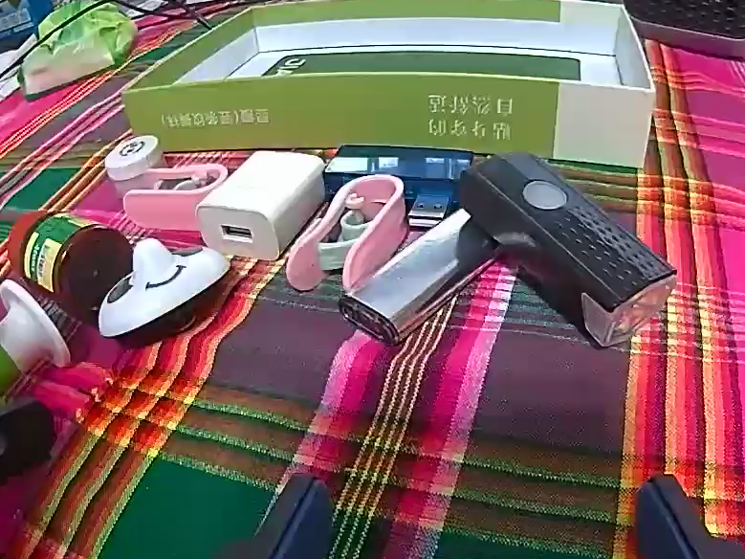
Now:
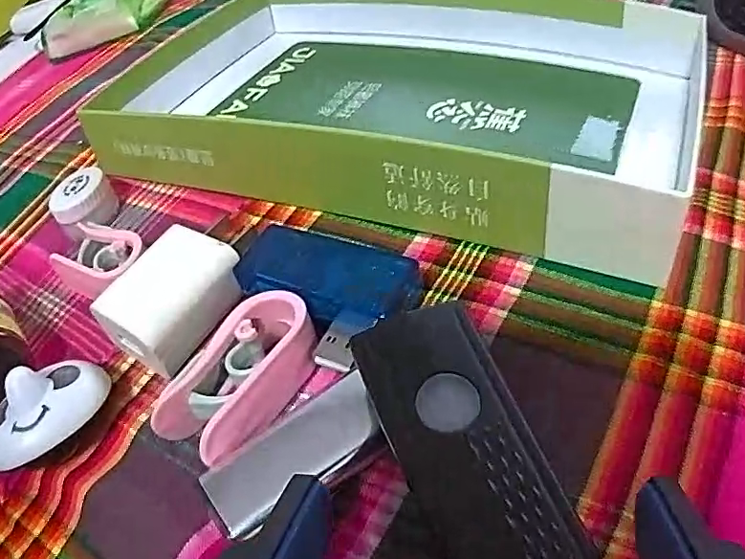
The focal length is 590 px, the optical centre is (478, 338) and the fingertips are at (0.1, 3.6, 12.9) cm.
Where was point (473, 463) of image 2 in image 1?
[575, 221]
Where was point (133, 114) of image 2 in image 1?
[187, 85]
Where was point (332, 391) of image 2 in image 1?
[433, 232]
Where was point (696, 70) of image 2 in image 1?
[626, 40]
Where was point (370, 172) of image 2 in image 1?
[417, 105]
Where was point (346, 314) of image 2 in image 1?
[424, 193]
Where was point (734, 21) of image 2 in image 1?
[641, 12]
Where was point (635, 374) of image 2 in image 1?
[643, 211]
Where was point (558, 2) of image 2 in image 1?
[509, 6]
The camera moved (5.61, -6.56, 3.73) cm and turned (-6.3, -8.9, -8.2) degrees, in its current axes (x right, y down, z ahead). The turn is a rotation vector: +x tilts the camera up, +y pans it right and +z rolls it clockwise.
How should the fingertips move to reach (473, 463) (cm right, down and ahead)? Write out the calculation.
Same point in image 1: (575, 221)
Lens distortion: small
Corrected for the turn = (575, 221) rotated by (6.3, 8.9, 8.2) degrees = (698, 169)
Disparity in y = 169 - 463 = -294 px
Pixels from centre = 169 - 338 = -169 px
Depth = (focal length × move down - pixels from centre × move ahead) / disparity = (590 × (-6.56) - (-169) × 3.73) / (-294) = (-3870.4 - (-630.37)) / (-294) = -3240.03 / (-294) = 11.0 cm
Right of the camera = (x - centre x) × depth / focal length = (473 - 478) × 11.0 / 590 = -0.1 cm
Down from the camera = (y - centre y) × depth / focal length = (463 - 338) × 11.0 / 590 = 2.3 cm
From the fingertips = (right, down, depth) - fingertips = (-0.1, 2.3, 11.0) - (0.1, 3.6, 12.9) = (-0.2, -1.3, -1.9) cm
Is that point where the fingertips would close? maybe
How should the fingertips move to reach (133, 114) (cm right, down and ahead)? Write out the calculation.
Same point in image 1: (187, 85)
Lens distortion: too large to triangulate
Estimated depth ≈ 18.2 cm
Right of the camera ≈ -13.0 cm
Down from the camera ≈ -8.4 cm
From the fingertips = (right, down, depth) - fingertips = (-13.0, -8.4, 18.2) - (0.1, 3.6, 12.9) = (-13.1, -12.0, 5.3) cm
Is that point where the fingertips would close? no
